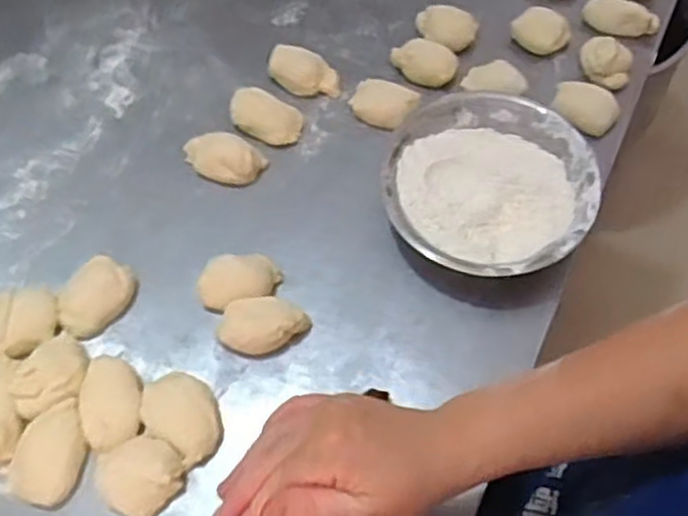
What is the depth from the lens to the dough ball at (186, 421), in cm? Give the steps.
Edges: (187, 374), (187, 470)
Real size parallel to the image plane ≈ 7.4 cm
Size in the image = 470 - 374 = 96 px
Focal length ≈ 740 px
Depth = focal length × real size / size in the image = 740 × 7.4 / 96 = 57.0 cm
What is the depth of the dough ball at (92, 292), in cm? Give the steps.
Edges: (126, 266), (63, 331)
Real size parallel to the image plane ≈ 7.6 cm
Size in the image = √((126 - 63)² + (331 - 266)²) = 91 px
Depth = focal length × real size / size in the image = 740 × 7.6 / 91 = 61.8 cm
